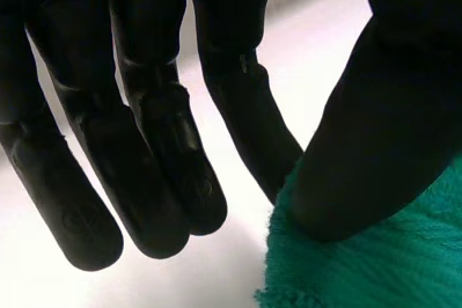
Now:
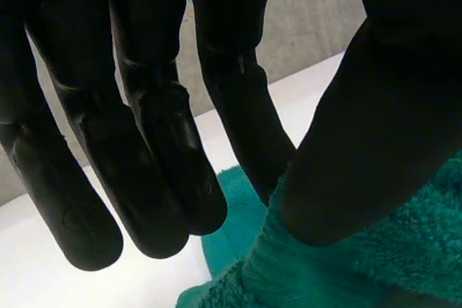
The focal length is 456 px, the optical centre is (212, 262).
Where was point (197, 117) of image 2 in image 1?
hidden
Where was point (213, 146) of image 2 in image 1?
hidden
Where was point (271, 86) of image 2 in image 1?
hidden
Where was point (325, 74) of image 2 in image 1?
[279, 39]
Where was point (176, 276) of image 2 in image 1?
out of view
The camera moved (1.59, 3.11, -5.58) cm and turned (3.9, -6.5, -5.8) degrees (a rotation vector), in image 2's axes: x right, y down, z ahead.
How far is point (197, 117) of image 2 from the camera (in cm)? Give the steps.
Match in image 1: hidden, so can't triangulate
Depth by eye: about 66.5 cm
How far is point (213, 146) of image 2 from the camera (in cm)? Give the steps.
Match in image 1: hidden, so can't triangulate
Depth by eye: about 52.1 cm
